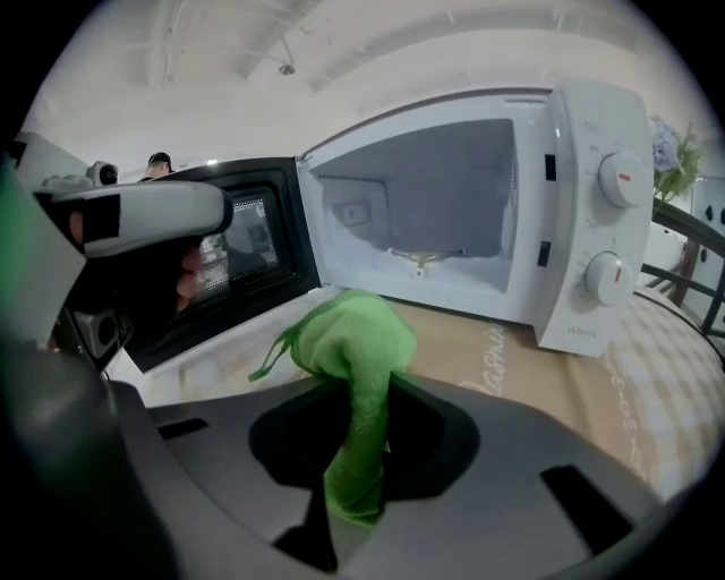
How far is the point at column 428, row 156 from where the picture was taken?
It's 19.9 cm away.
Distance of the point at column 312, row 326 from the lens?
It's about 10.0 cm away.
camera to the point at column 324, row 175 distance pls
Close to 27.2 cm.
